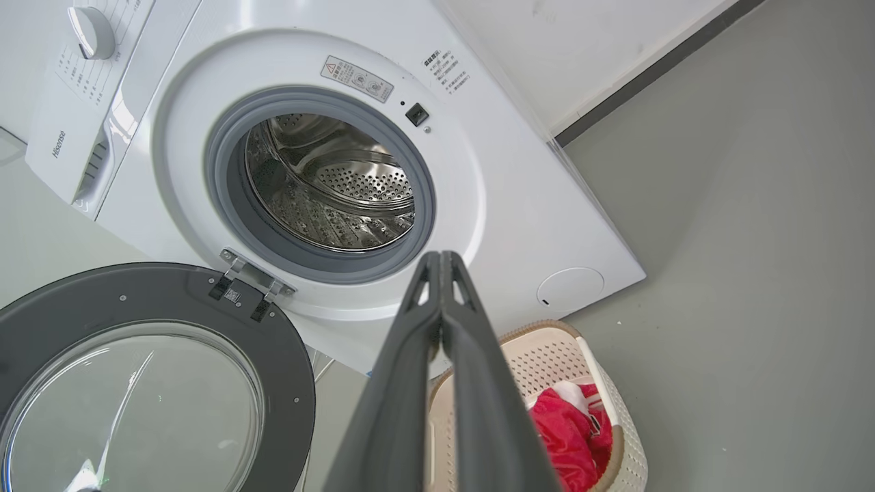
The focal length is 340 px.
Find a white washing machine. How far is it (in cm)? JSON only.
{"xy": [290, 139], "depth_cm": 84.6}
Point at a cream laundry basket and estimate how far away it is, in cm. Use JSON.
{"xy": [545, 349], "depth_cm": 54.3}
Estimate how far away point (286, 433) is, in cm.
54.5
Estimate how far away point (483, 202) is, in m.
0.48
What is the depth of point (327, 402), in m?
1.14
